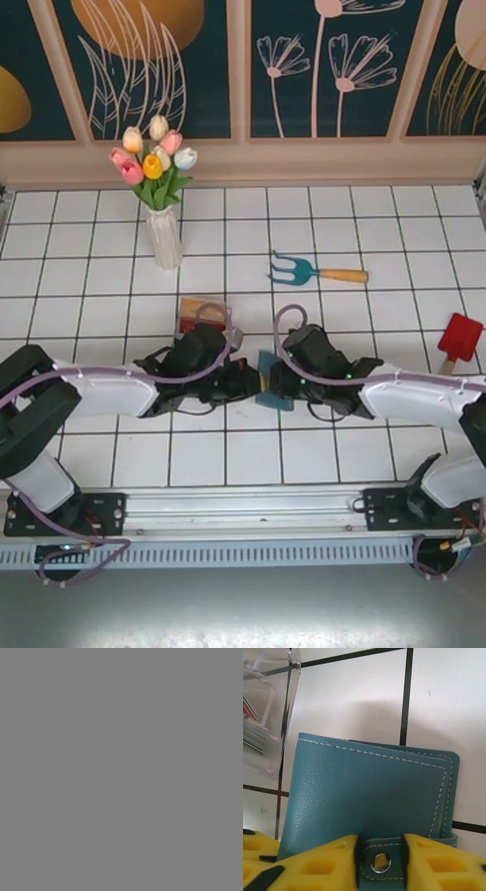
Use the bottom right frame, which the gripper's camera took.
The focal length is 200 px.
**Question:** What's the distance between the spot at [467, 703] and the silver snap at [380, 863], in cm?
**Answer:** 9.0 cm

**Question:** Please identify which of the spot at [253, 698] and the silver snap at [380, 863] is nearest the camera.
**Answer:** The silver snap at [380, 863]

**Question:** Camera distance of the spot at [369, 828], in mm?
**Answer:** 90 mm

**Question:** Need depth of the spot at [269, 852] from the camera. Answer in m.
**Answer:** 0.096 m

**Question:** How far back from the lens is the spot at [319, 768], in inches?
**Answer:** 3.5 in

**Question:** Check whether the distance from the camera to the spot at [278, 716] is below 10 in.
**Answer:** Yes

